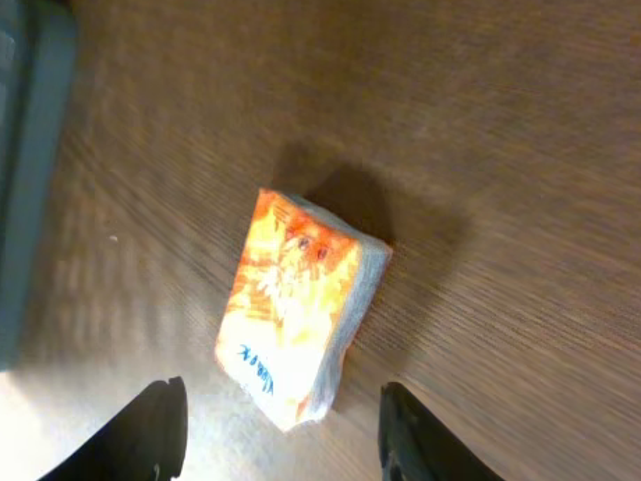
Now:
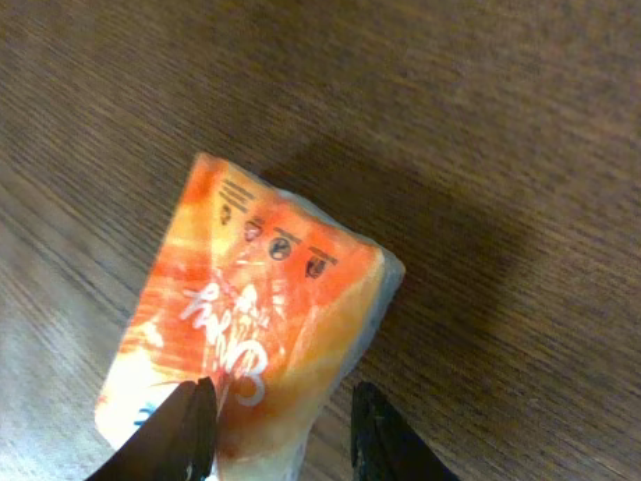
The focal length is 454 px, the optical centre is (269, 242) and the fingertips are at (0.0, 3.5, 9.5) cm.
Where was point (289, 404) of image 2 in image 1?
[315, 334]
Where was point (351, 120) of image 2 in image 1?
[359, 153]
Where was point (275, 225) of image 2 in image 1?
[300, 230]
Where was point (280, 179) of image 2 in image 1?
[317, 196]
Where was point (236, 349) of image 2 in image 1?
[285, 304]
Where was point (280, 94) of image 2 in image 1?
[315, 138]
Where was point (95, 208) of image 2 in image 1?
[208, 223]
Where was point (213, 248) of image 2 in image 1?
[271, 246]
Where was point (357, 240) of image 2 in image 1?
[345, 236]
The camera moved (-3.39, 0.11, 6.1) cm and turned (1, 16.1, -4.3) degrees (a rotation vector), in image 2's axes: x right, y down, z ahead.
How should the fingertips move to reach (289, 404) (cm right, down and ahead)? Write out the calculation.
Match in image 1: (315, 334)
Lens distortion: small
With the camera's turn undone = (315, 334) rotated by (-1, -16.1, 4.3) degrees = (179, 342)
Shift in x = 179 − 289 = -110 px
Pixels from centre = 179 − 269 = -90 px
Depth = (focal length × move right − pixels from centre × move ahead) / shift = (454 × (-3.39) − (-90) × 6.1) / (-110) = (-1539.06 − (-549)) / (-110) = -990.06 / (-110) = 9.0 cm
Right of the camera = (x − centre x) × depth / focal length = (289 − 269) × 9.0 / 454 = 0.4 cm
Down from the camera = (y − centre y) × depth / focal length = (404 − 242) × 9.0 / 454 = 3.2 cm
From the fingertips = (right, down, depth) − fingertips = (0.4, 3.2, 9.0) − (0.0, 3.5, 9.5) = (0.4, -0.3, -0.5) cm
Would closing now pinch that exact spot? yes
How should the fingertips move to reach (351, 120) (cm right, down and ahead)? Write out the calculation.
Match in image 1: (359, 153)
Lens distortion: small
With the camera's turn undone = (359, 153) rotated by (-1, -16.1, 4.3) degrees = (236, 165)
Shift in x = 236 − 351 = -115 px
Pixels from centre = 236 − 269 = -33 px
Depth = (focal length × move right − pixels from centre × move ahead) / shift = (454 × (-3.39) − (-33) × 6.1) / (-115) = (-1539.06 − (-201.3)) / (-115) = -1337.76 / (-115) = 11.6 cm
Right of the camera = (x − centre x) × depth / focal length = (351 − 269) × 11.6 / 454 = 2.1 cm
Down from the camera = (y − centre y) × depth / focal length = (120 − 242) × 11.6 / 454 = -3.1 cm
From the fingertips = (right, down, depth) − fingertips = (2.1, -3.1, 11.6) − (0.0, 3.5, 9.5) = (2.1, -6.6, 2.1) cm
Would closing now pinch that exact spot? no
